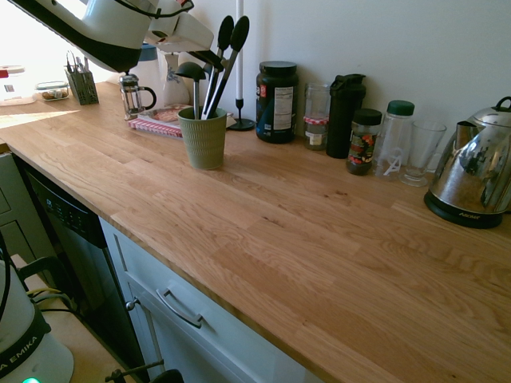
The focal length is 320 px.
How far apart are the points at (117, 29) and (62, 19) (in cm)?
8.5
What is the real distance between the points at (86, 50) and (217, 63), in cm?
32.8
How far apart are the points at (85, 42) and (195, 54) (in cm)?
29.6
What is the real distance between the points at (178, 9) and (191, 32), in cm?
4.4
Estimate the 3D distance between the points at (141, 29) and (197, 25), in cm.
13.2
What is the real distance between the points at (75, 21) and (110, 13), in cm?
6.6
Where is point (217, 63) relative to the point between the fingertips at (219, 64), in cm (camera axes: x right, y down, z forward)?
-0.2, 0.3, -1.3
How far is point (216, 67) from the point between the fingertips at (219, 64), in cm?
1.5
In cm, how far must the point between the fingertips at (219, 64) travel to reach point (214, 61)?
2.4
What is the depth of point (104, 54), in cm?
51.3
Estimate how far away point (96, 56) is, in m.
0.523
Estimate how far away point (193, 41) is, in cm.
62.9
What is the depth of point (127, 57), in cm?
53.1
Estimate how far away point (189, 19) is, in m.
0.614
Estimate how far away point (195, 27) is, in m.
0.622
